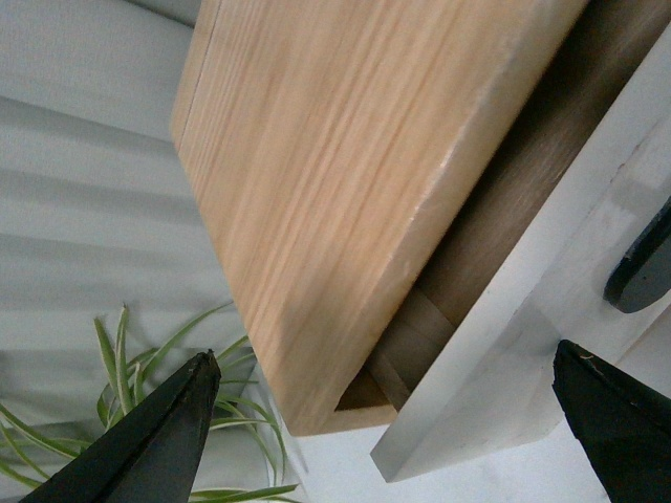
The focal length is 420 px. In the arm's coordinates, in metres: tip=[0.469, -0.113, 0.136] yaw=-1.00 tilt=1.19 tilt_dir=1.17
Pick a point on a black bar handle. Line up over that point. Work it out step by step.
Black bar handle: pixel (642, 267)
Spot straight below the gripper: (372, 345)
Offset right in the picture ≈ 0.047 m
Offset up in the picture ≈ 0.016 m
Picture right, in the arm's axes = (cos(yaw), sin(yaw)) = (cos(-1.00), sin(-1.00)) = (0.540, -0.841)
Picture up, in the arm's axes = (-sin(yaw), cos(yaw)) = (0.841, 0.540)
Move = offset right × picture right + offset up × picture up = 0.047 × (0.540, -0.841) + 0.016 × (0.841, 0.540) = (0.039, -0.031) m
New position = tip + move = (0.469, -0.113) + (0.039, -0.031) = (0.508, -0.144) m
Length of the move = √(0.039² + (-0.031)²) = 0.050 m
Lined up before the move (within 0.02 m)? 0.050 ≥ 0.02, so no
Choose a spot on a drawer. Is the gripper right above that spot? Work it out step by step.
Drawer: pixel (503, 347)
Spot straight below the gripper: (372, 345)
Offset right in the picture ≈ 0.027 m
Offset up in the picture ≈ -0.002 m
Picture right, in the arm's axes = (cos(yaw), sin(yaw)) = (cos(-1.00), sin(-1.00)) = (0.540, -0.841)
Picture up, in the arm's axes = (-sin(yaw), cos(yaw)) = (0.841, 0.540)
Move = offset right × picture right + offset up × picture up = 0.027 × (0.540, -0.841) + (-0.002) × (0.841, 0.540) = (0.013, -0.024) m
New position = tip + move = (0.469, -0.113) + (0.013, -0.024) = (0.482, -0.137) m
Length of the move = √(0.013² + (-0.024)²) = 0.027 m
Lined up (within 0.02 m)? 0.027 ≥ 0.02, so no
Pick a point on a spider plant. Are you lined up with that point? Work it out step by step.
Spider plant: pixel (137, 367)
Spot straight below the gripper: (372, 345)
Offset right in the picture ≈ -0.432 m
Offset up in the picture ≈ 0.024 m (as if seen from straight overhead; perspective puts the point's pixel below the landing spot)
Picture right, in the arm's axes = (cos(yaw), sin(yaw)) = (cos(-1.00), sin(-1.00)) = (0.540, -0.841)
Picture up, in the arm's axes = (-sin(yaw), cos(yaw)) = (0.841, 0.540)
Move = offset right × picture right + offset up × picture up = -0.432 × (0.540, -0.841) + 0.024 × (0.841, 0.540) = (-0.213, 0.376) m
New position = tip + move = (0.469, -0.113) + (-0.213, 0.376) = (0.256, 0.263) m
Length of the move = √((-0.213)² + 0.376²) = 0.432 m
Lined up (within 0.02 m)? 0.432 ≥ 0.02, so no
